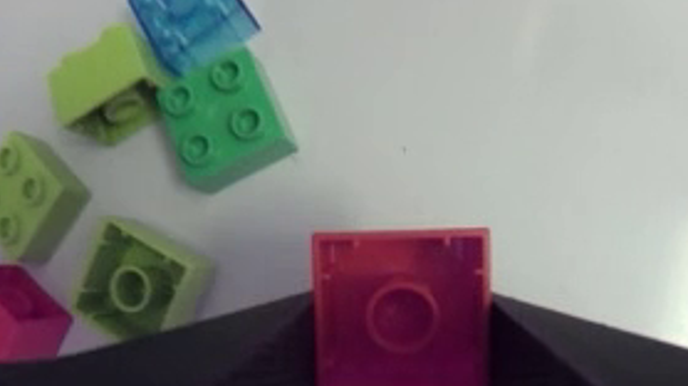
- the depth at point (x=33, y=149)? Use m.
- 0.167 m
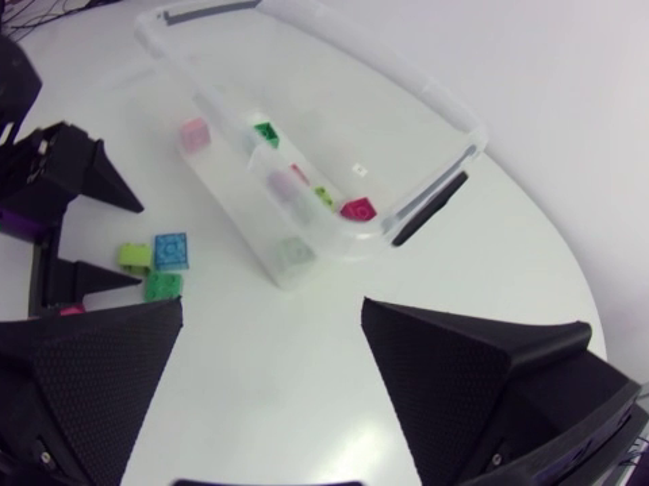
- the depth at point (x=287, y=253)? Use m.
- 0.315 m
